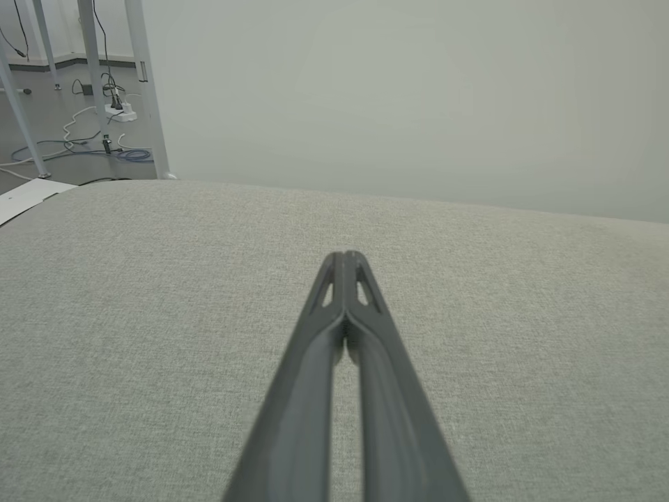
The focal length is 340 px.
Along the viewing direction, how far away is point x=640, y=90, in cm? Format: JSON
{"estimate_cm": 57}
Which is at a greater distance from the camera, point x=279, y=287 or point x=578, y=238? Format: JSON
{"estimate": "point x=578, y=238"}
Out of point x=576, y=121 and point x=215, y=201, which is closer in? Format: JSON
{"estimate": "point x=215, y=201"}
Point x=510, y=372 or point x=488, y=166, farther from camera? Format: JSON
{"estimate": "point x=488, y=166"}
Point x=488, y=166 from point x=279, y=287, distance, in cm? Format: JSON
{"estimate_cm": 55}
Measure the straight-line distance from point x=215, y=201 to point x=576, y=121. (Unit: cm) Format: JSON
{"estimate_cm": 65}
